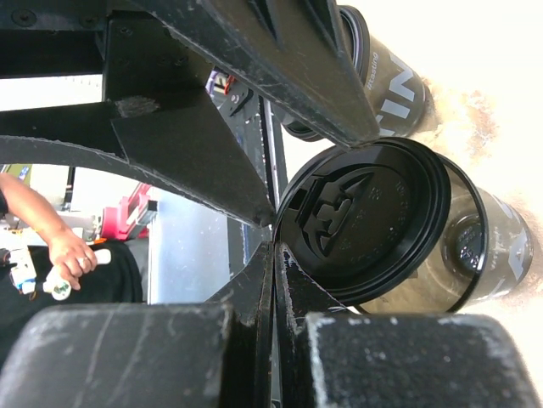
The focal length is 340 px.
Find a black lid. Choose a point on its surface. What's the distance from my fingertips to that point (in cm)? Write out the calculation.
Where the fingertips would meet: pixel (275, 249), depth ≈ 14.9 cm
Black lid: pixel (362, 212), depth ≈ 15.9 cm
Ahead = object depth - fingertip depth = 15.9 - 14.9 = 1.0 cm
Right of the fingertips ≈ 4.2 cm
Down from the fingertips ≈ -1.6 cm
Straight-line distance = sqrt(ahead^2 + right^2 + down^2) = sqrt(1.0^2 + 4.2^2 + (-1.6)^2) = 4.6 cm
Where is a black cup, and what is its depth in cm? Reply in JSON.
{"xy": [383, 220], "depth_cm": 16.2}
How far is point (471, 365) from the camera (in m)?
0.030
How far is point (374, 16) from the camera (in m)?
0.322
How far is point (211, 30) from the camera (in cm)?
8.1
